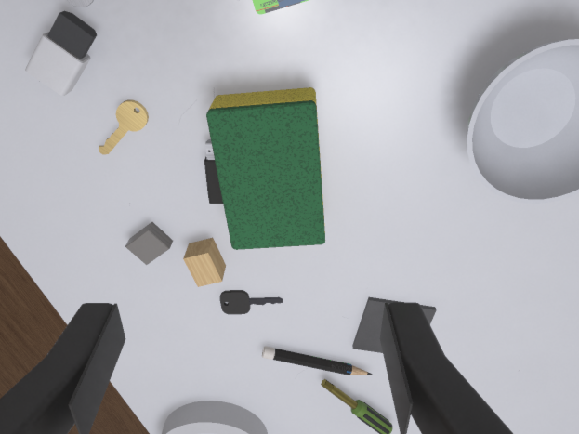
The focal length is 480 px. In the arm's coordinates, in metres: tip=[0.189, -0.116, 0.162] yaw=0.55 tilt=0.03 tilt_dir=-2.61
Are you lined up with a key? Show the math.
Key: pixel (125, 123)
Spot straight below the gripper: (282, 108)
Gap right in the image ~ -0.106 m
Gap up in the image ~ -0.022 m
Image right, in the arm's axes = (cos(yaw), sin(yaw)) = (cos(0.55), sin(0.55)) = (0.853, 0.523)
Image up, in the arm's axes = (-sin(yaw), cos(yaw)) = (-0.523, 0.853)
Move = gap right * image right + gap up * image up = -0.106 * (0.853, 0.523) + (-0.022) * (-0.523, 0.853) = (-0.079, -0.074) m
Target = tip + move = (0.189, -0.116) + (-0.079, -0.074) = (0.110, -0.190) m
Distance to move = sqrt((-0.079)**2 + (-0.074)**2) = 0.108 m
Lined up (within 0.02 m)? 0.108 >= 0.02, so no
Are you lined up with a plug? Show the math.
Plug: pixel (212, 176)
Spot straight below the gripper: (282, 108)
Gap right in the image ~ -0.050 m
Gap up in the image ~ -0.056 m
Image right, in the arm's axes = (cos(yaw), sin(yaw)) = (cos(0.55), sin(0.55)) = (0.853, 0.523)
Image up, in the arm's axes = (-sin(yaw), cos(yaw)) = (-0.523, 0.853)
Move = gap right * image right + gap up * image up = -0.050 * (0.853, 0.523) + (-0.056) * (-0.523, 0.853) = (-0.013, -0.074) m
Target = tip + move = (0.189, -0.116) + (-0.013, -0.074) = (0.176, -0.190) m
Distance to move = sqrt((-0.013)**2 + (-0.074)**2) = 0.075 m
Lined up (within 0.02 m)? 0.075 >= 0.02, so no
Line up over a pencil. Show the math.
Pencil: pixel (311, 361)
Spot straight below the gripper: (282, 108)
Gap right in the image ~ 0.024 m
Gap up in the image ~ -0.241 m
Image right, in the arm's axes = (cos(yaw), sin(yaw)) = (cos(0.55), sin(0.55)) = (0.853, 0.523)
Image up, in the arm's axes = (-sin(yaw), cos(yaw)) = (-0.523, 0.853)
Move = gap right * image right + gap up * image up = 0.024 * (0.853, 0.523) + (-0.241) * (-0.523, 0.853) = (0.147, -0.193) m
Target = tip + move = (0.189, -0.116) + (0.147, -0.193) = (0.336, -0.309) m
Distance to move = sqrt(0.147**2 + (-0.193)**2) = 0.243 m
Lined up before the move (within 0.02 m)? 0.243 >= 0.02, so no
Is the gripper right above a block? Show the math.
Block: pixel (204, 262)
Spot straight below the gripper: (282, 108)
Gap right in the image ~ -0.059 m
Gap up in the image ~ -0.123 m
Image right, in the arm's axes = (cos(yaw), sin(yaw)) = (cos(0.55), sin(0.55)) = (0.853, 0.523)
Image up, in the arm's axes = (-sin(yaw), cos(yaw)) = (-0.523, 0.853)
Move = gap right * image right + gap up * image up = -0.059 * (0.853, 0.523) + (-0.123) * (-0.523, 0.853) = (0.014, -0.136) m
Target = tip + move = (0.189, -0.116) + (0.014, -0.136) = (0.203, -0.252) m
Distance to move = sqrt(0.014**2 + (-0.136)**2) = 0.137 m
Lined up (within 0.02 m)? 0.137 >= 0.02, so no
